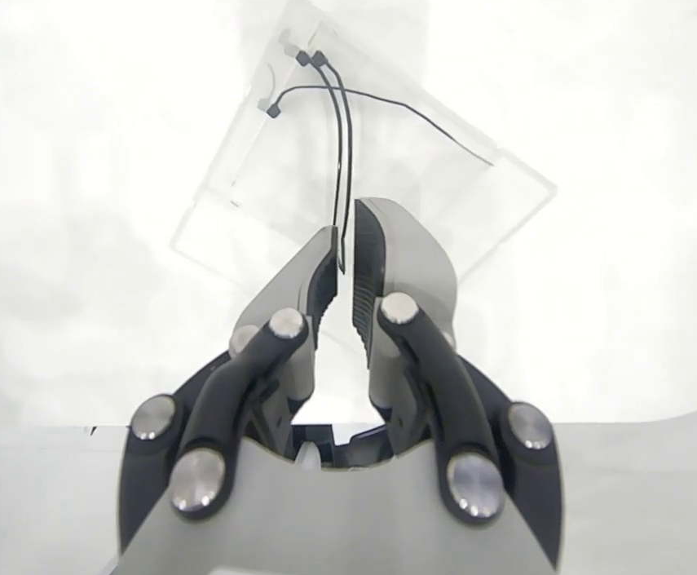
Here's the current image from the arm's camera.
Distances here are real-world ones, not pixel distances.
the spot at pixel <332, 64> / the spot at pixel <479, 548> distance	5.4 inches.
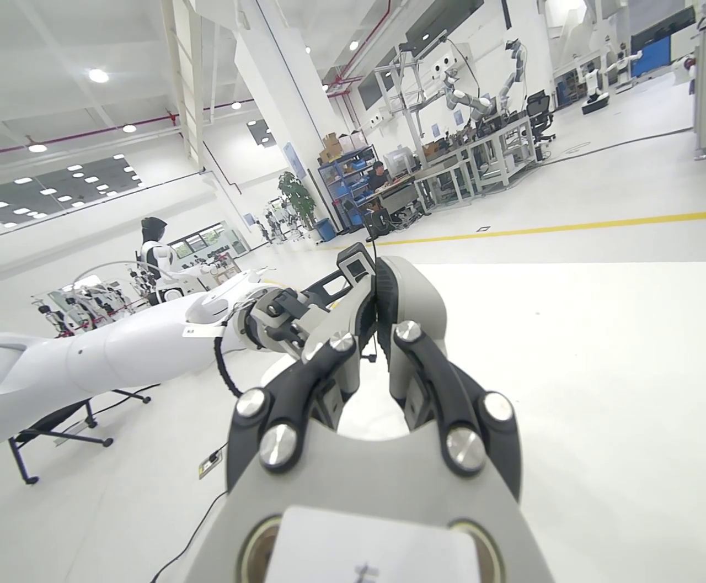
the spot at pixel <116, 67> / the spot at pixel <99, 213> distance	123.1 inches.
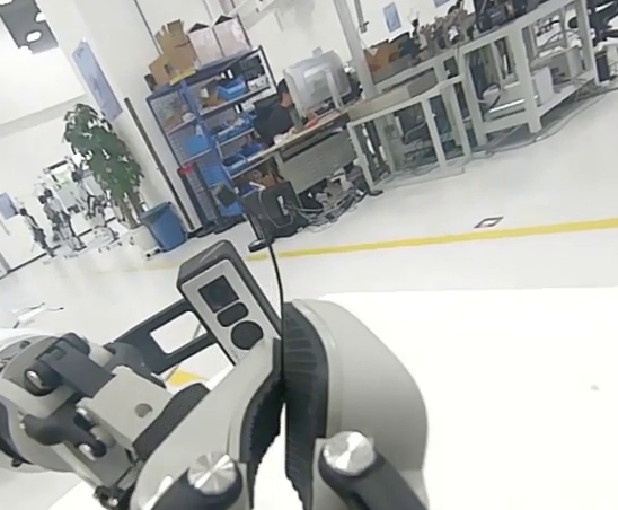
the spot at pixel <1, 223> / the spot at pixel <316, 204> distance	196.3 inches.
